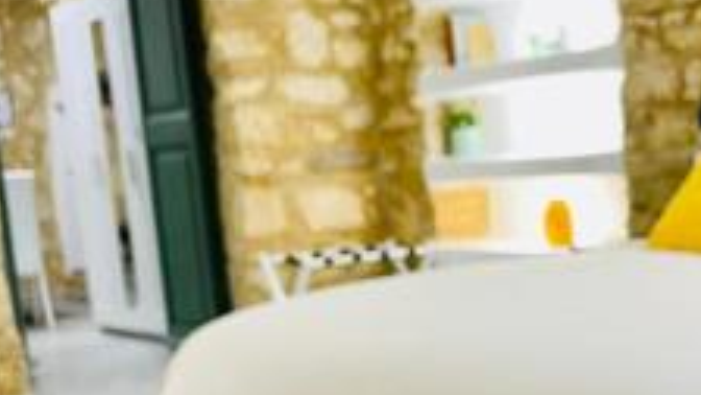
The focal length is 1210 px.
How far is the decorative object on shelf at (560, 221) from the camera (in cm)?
517.2
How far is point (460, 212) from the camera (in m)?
5.90
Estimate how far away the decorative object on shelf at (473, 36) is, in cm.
577.3
